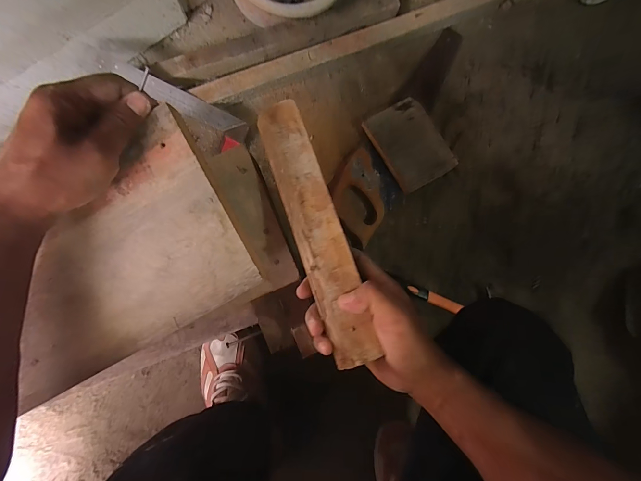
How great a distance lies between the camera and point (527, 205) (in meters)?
0.591

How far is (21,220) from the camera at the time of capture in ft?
0.698

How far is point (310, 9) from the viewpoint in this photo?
54.5 cm

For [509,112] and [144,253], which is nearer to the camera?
[144,253]

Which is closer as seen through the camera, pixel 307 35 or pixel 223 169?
pixel 223 169

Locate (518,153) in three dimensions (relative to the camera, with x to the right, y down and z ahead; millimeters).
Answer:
(385, -169, 595)

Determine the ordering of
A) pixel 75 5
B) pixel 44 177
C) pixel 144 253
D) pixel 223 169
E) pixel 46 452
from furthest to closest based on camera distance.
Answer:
1. pixel 46 452
2. pixel 75 5
3. pixel 223 169
4. pixel 144 253
5. pixel 44 177

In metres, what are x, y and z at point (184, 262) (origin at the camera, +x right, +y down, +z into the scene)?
(-0.117, 0.019, 0.264)

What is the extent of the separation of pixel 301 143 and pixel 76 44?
533mm

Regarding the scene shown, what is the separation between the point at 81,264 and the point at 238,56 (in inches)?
20.95

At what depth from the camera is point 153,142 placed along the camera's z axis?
0.863 feet

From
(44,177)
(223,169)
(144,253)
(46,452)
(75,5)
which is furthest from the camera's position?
(46,452)

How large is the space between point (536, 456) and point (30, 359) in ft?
1.453

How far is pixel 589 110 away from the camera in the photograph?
0.596m

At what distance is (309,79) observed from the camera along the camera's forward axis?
2.207 feet

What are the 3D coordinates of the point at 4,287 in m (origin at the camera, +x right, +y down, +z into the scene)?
(-0.225, 0.033, 0.218)

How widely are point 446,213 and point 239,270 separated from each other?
517 millimetres

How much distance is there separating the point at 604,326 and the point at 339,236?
67.6 cm

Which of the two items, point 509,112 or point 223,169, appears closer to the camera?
point 223,169

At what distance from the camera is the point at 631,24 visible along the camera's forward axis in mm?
737

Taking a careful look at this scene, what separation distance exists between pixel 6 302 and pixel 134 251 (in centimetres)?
8.7

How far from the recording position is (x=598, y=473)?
243 mm

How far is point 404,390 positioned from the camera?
0.299 meters
